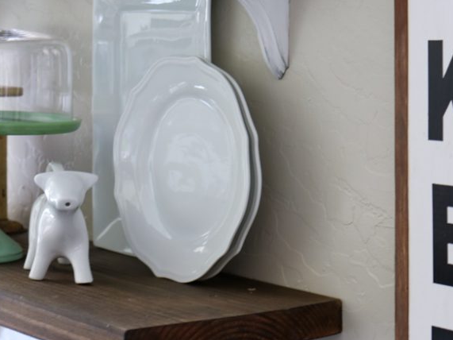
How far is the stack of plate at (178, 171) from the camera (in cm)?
235.8
